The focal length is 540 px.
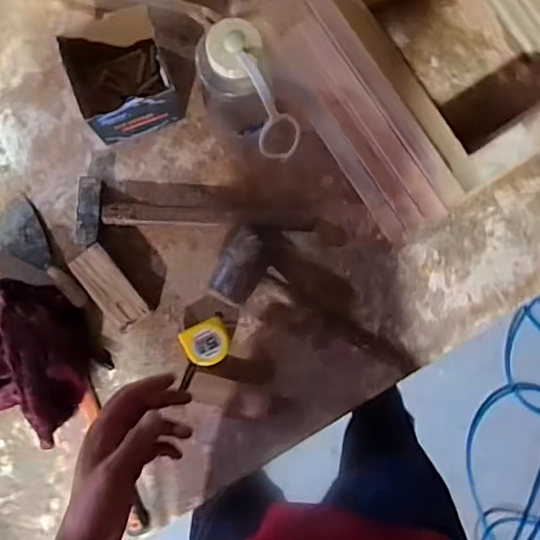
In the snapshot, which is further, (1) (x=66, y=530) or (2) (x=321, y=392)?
(2) (x=321, y=392)

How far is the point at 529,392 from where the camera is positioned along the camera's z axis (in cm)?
159.4

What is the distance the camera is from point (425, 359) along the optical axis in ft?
2.74

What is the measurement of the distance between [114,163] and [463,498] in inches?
51.71

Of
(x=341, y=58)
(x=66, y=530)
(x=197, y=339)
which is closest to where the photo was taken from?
(x=66, y=530)

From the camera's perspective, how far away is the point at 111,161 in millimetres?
844

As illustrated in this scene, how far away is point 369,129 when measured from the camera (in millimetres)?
734

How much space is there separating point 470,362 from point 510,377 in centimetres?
13.2

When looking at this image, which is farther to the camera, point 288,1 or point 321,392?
point 321,392

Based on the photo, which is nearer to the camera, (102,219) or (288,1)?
(288,1)

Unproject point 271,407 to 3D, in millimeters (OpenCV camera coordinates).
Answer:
(3, 203, 804)

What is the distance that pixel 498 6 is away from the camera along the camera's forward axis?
0.89 m

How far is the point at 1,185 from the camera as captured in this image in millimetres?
831

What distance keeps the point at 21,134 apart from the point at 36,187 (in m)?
0.09

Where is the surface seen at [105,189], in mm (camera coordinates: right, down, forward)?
(-248, -122, 811)

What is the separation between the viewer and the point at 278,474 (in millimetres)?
1148

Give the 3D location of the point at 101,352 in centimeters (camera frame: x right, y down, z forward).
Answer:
(-25.2, 12.4, 80.9)

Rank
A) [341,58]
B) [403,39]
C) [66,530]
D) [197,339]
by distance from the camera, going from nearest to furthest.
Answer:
[66,530], [341,58], [197,339], [403,39]

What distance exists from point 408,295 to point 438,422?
2.818 feet

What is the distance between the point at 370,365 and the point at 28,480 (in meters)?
0.53

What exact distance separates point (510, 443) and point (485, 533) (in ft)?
0.84

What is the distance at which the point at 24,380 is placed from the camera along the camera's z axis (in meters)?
0.70

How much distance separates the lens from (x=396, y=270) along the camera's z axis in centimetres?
84.2
